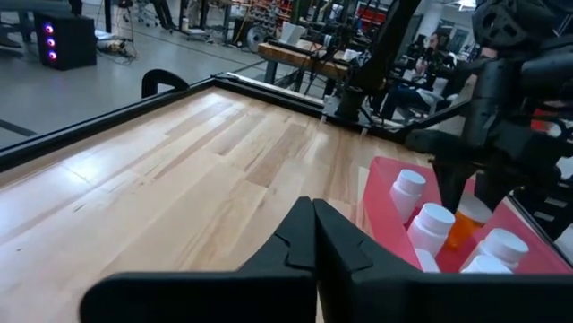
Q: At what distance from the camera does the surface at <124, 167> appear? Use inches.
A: about 15.1 in
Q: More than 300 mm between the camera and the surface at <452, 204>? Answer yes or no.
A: yes
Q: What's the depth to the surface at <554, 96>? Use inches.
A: about 11.8 in
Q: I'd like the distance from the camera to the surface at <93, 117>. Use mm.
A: about 447 mm
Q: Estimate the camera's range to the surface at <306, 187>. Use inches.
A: about 17.9 in
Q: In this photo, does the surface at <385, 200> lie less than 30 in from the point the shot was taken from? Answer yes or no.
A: yes
